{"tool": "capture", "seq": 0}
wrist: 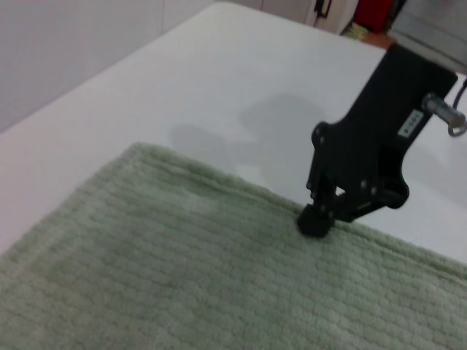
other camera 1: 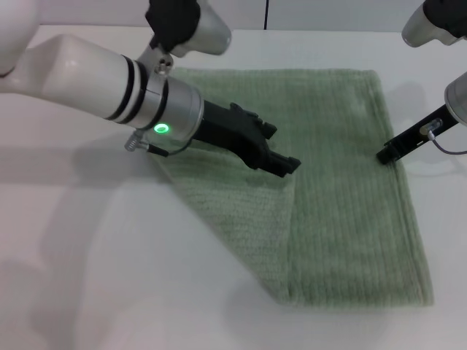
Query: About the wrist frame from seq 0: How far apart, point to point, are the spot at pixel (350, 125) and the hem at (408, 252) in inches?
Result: 4.7 inches
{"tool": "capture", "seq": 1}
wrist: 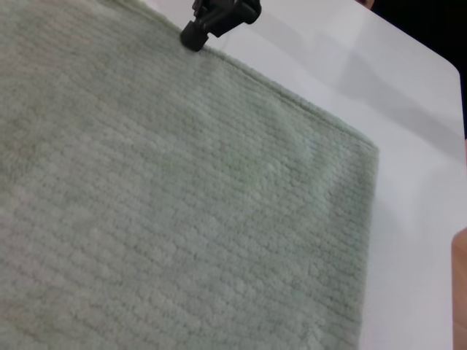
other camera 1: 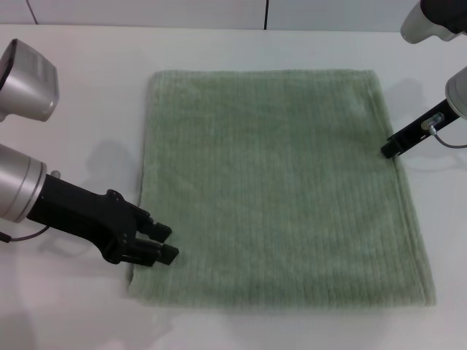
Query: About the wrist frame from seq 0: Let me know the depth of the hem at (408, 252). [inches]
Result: 12.8 inches
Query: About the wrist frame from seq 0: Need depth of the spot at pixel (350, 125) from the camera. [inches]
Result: 10.4 inches
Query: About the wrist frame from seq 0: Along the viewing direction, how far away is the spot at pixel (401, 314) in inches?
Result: 11.3 inches
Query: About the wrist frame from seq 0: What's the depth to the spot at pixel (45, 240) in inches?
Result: 11.4 inches
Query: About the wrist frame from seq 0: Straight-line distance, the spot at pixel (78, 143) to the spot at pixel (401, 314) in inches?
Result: 10.8 inches
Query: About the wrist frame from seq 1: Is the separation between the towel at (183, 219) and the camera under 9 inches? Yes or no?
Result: No
